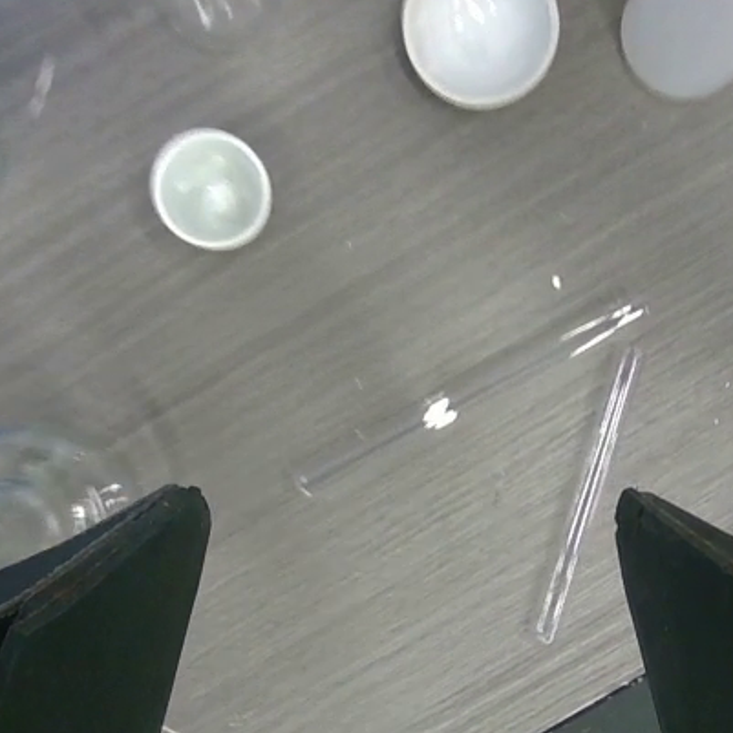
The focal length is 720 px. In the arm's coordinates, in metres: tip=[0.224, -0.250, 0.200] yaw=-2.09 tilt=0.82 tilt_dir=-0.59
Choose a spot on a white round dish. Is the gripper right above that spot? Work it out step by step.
White round dish: at (479, 28)
Going straight down, the gripper lands at: (381, 431)
Gap right in the picture ≈ 0.041 m
Gap up in the picture ≈ 0.173 m
Picture right, in the arm's axes = (cos(yaw), sin(yaw)) = (cos(-2.09), sin(-2.09)) = (-0.496, -0.868)
Picture up, in the arm's axes = (-sin(yaw), cos(yaw)) = (0.868, -0.496)
Move = gap right · picture right + gap up · picture up = 0.041 · (-0.496, -0.868) + 0.173 · (0.868, -0.496) = (0.130, -0.121) m
Target = tip + move = (0.224, -0.250) + (0.130, -0.121) = (0.354, -0.371) m
Distance to move = √(0.130² + (-0.121)²) = 0.178 m
Lined up (within 0.02 m)? 0.178 ≥ 0.02, so no
